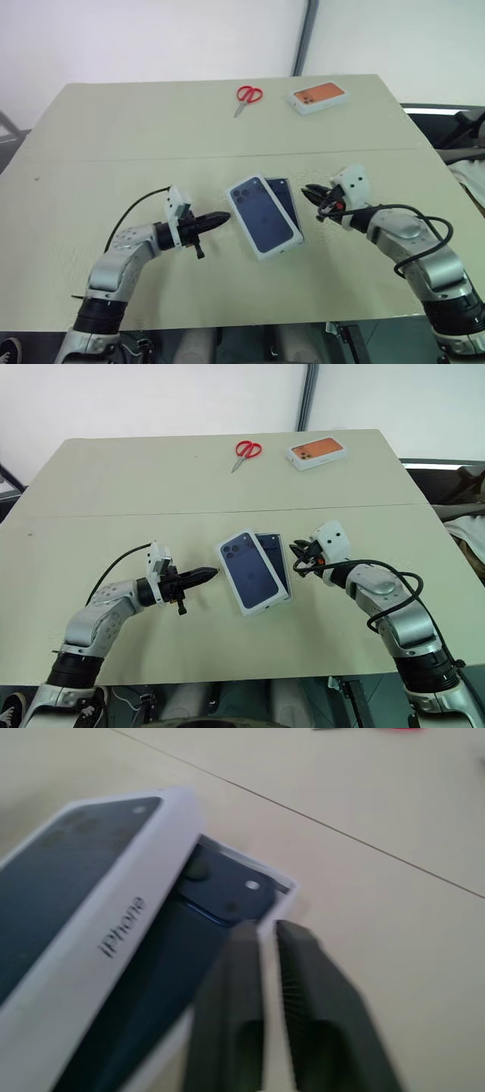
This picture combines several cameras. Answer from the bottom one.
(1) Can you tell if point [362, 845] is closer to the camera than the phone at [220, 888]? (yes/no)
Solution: no
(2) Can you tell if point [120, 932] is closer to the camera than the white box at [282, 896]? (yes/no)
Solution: yes
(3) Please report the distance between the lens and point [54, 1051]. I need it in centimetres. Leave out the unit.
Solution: 10.1
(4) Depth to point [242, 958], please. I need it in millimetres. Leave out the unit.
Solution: 72
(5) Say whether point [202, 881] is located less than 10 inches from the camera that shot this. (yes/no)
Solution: yes
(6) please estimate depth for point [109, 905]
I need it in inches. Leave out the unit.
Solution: 4.7
